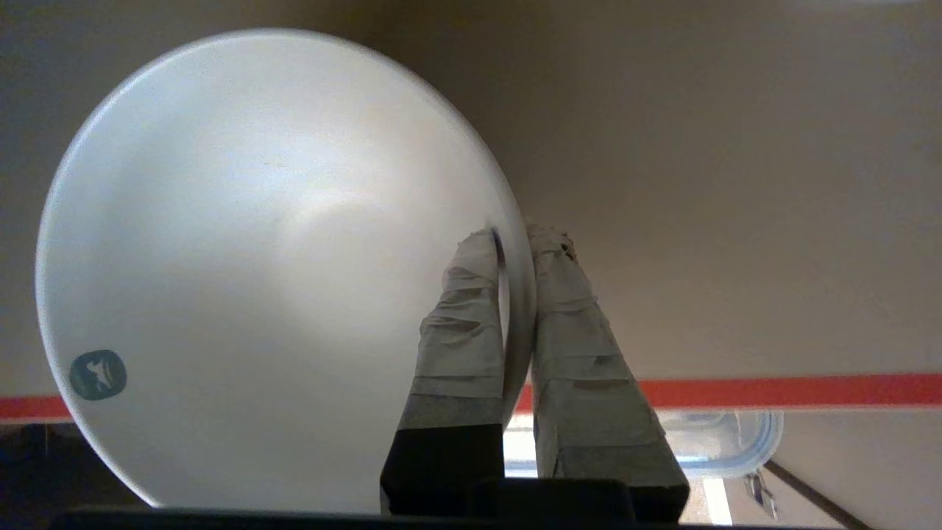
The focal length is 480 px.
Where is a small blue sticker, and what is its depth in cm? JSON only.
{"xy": [96, 374], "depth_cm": 13.0}
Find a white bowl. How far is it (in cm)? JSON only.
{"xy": [280, 181], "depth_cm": 15.5}
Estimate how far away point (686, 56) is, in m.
0.162
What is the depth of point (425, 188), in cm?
14.7
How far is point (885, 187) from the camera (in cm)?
14.4
